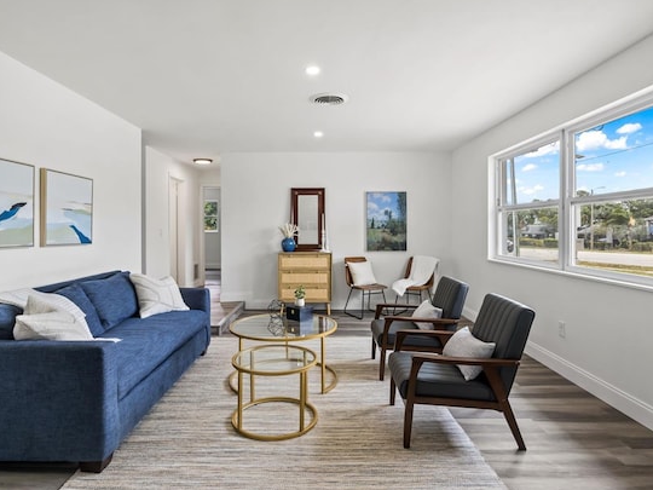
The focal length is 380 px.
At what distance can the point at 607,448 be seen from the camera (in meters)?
2.28

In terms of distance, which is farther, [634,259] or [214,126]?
[214,126]

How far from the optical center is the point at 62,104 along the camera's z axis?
127 inches

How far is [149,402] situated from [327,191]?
14.0 ft

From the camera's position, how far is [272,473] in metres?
2.00

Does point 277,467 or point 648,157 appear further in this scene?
point 648,157

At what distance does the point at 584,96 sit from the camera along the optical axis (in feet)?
10.1

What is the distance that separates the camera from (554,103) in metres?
3.47

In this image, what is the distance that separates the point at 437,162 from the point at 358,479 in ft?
17.0

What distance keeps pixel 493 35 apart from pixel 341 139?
2.95m

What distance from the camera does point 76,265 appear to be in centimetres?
347

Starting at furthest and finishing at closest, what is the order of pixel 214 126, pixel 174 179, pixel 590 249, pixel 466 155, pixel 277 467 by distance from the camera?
1. pixel 174 179
2. pixel 466 155
3. pixel 214 126
4. pixel 590 249
5. pixel 277 467

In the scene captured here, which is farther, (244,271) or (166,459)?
(244,271)

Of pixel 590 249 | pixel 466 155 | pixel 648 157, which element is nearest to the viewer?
pixel 648 157

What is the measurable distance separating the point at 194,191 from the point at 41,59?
16.4 feet

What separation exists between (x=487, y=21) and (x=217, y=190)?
8856 mm

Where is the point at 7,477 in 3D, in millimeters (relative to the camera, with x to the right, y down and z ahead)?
(-1650, 1201, 1929)

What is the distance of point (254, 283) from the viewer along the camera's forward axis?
6100mm

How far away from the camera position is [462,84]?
10.7 feet

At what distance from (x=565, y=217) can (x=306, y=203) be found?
11.9 feet

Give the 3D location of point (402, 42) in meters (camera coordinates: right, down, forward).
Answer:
(0.51, -1.36, 2.55)

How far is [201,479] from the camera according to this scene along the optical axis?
1.95 metres

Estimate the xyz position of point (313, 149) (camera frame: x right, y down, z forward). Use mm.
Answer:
(-204, -1495, 5894)
